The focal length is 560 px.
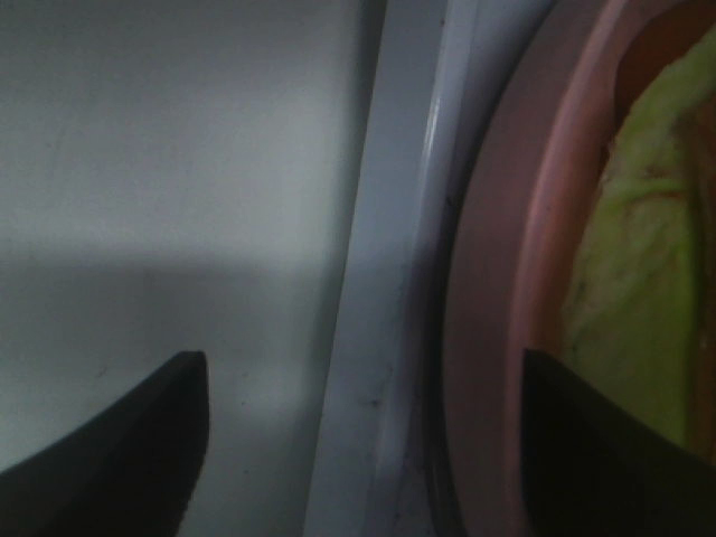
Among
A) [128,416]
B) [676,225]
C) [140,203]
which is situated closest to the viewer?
[128,416]

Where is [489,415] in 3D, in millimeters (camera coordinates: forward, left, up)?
(97, -23, -29)

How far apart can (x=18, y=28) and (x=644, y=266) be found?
0.478 ft

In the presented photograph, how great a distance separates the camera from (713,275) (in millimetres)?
115

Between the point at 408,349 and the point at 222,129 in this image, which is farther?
the point at 222,129

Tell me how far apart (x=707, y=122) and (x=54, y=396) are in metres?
0.159

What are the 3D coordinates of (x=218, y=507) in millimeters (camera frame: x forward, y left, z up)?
(160, 39, -74)

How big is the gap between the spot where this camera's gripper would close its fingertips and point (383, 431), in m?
0.011

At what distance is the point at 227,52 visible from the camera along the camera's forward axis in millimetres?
147

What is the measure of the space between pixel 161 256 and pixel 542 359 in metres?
0.096

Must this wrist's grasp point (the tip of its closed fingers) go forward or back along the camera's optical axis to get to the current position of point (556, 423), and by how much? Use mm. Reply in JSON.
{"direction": "back", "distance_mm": 26}

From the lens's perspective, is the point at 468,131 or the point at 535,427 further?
the point at 468,131

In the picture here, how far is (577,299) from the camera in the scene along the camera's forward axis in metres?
0.119

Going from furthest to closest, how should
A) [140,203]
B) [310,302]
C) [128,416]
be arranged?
[310,302]
[140,203]
[128,416]

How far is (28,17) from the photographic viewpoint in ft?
0.413

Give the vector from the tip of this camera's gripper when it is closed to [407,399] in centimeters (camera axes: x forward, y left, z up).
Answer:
(0.4, -1.1, -0.3)

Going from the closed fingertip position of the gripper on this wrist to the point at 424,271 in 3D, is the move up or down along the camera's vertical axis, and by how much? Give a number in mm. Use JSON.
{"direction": "up", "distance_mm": 26}

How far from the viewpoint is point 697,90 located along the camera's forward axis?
11.6 centimetres

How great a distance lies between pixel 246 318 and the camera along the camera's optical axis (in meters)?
0.157

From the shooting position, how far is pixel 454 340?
0.104m

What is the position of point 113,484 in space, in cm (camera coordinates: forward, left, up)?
(7.3, 3.2, -3.1)

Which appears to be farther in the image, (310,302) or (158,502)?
(310,302)

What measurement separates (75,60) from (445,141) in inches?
3.45

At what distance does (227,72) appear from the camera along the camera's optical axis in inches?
5.80

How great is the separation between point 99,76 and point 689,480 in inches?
5.50

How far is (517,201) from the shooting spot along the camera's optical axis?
0.093 meters

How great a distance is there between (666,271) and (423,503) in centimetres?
7.5
